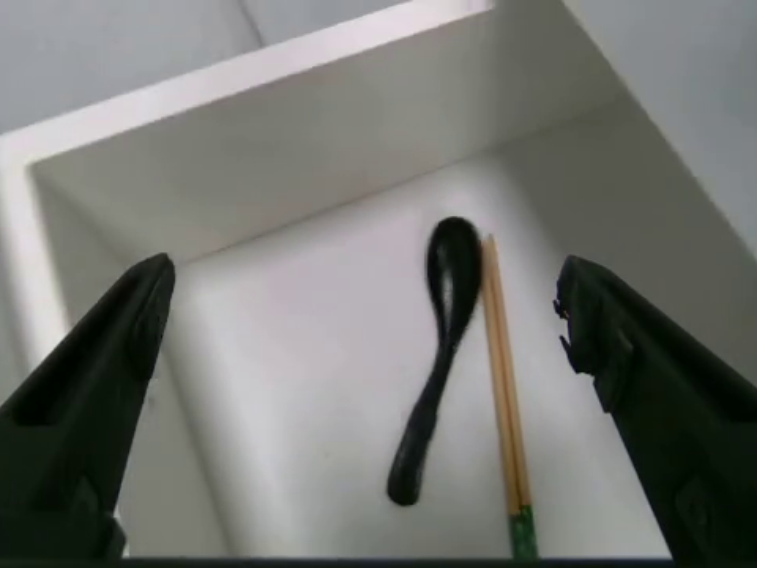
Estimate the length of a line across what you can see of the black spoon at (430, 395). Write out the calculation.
Real size ≈ 16.6 cm
Edge pixels: (412, 504), (462, 219)
Apparent size = √((462 − 412)² + (504 − 219)²) = 289 px
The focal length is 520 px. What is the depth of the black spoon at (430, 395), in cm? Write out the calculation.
Distance = focal length × real size / apparent size = 520 × 16.6 / 289 = 29.9 cm
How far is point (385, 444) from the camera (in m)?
0.30
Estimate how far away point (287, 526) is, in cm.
28.6
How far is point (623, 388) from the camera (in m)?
0.10
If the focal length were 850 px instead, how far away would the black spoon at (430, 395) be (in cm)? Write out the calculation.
Distance = focal length × real size / apparent size = 850 × 16.6 / 289 = 48.8 cm
